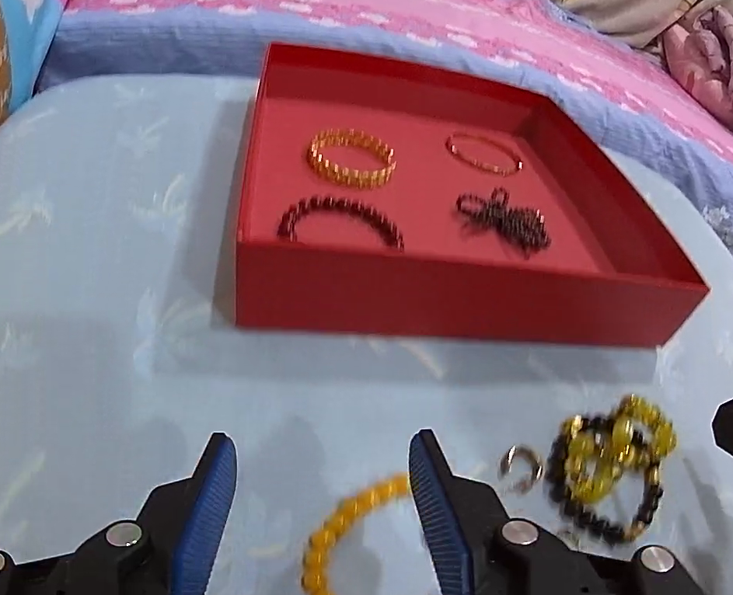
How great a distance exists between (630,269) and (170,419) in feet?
0.90

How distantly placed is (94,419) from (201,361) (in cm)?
4.9

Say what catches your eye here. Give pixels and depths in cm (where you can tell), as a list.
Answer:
- light blue palm-print cloth (9,357): 15.4 cm
- red tray (445,303): 19.2 cm
- black bead bracelet (600,513)
- yellow bead bracelet (320,559)
- thin gold bangle (483,155)
- dark red bead bracelet (343,217)

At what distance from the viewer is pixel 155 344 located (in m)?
0.18

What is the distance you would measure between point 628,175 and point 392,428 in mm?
394

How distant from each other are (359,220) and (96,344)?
0.15m

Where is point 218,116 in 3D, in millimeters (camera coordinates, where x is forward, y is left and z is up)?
(318, 104, 133)

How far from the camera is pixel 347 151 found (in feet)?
1.01

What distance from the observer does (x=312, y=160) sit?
28.6 centimetres

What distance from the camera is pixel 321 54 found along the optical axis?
0.33m

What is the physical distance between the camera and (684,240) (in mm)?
358

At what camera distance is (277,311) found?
0.608 ft

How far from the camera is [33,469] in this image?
0.13 m

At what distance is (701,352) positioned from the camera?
25.6 centimetres

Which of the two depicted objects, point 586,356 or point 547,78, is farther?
point 547,78

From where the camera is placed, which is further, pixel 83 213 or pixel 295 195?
pixel 295 195

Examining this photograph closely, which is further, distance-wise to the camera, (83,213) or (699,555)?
(83,213)

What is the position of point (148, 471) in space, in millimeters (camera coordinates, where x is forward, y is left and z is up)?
(143, 73, -59)
